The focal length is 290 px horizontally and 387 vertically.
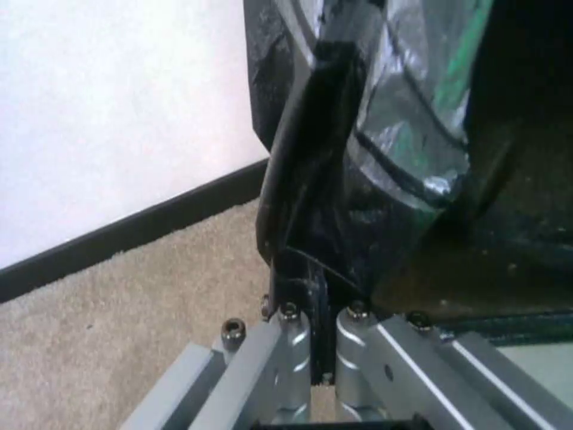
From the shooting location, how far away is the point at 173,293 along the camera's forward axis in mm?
463

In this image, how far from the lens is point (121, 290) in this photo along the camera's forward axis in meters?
0.482

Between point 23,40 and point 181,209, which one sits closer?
point 23,40

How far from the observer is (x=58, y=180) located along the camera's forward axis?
0.447m

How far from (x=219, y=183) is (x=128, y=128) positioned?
154mm

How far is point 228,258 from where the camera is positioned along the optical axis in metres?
0.481

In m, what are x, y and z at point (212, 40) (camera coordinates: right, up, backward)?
(-0.096, 0.177, -0.384)

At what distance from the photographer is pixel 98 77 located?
0.380m

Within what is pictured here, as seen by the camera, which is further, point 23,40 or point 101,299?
point 101,299

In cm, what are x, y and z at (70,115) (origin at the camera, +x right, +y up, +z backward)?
(-29.6, 10.7, -39.8)

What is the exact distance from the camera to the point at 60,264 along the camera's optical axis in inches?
20.50

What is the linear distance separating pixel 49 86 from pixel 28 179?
13.2 cm

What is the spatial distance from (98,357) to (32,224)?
213 mm

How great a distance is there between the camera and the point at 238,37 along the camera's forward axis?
390 mm

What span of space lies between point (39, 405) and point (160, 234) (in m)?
0.241

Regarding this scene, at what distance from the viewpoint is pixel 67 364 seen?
0.423 m
